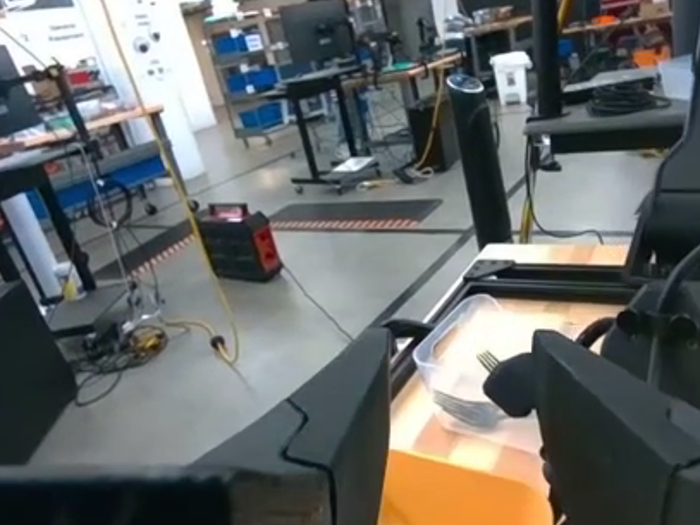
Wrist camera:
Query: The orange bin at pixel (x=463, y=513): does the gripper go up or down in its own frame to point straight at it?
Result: The gripper should go down.
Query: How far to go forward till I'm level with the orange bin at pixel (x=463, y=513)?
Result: Still 21.6 cm.
